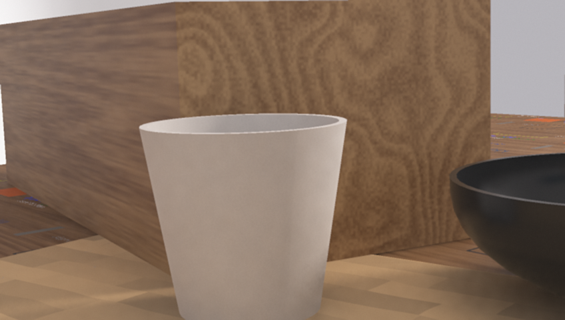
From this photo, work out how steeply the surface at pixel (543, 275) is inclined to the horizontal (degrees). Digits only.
40
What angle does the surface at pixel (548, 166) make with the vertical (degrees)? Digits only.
5
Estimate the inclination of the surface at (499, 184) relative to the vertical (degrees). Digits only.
14
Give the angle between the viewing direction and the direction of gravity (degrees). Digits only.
82
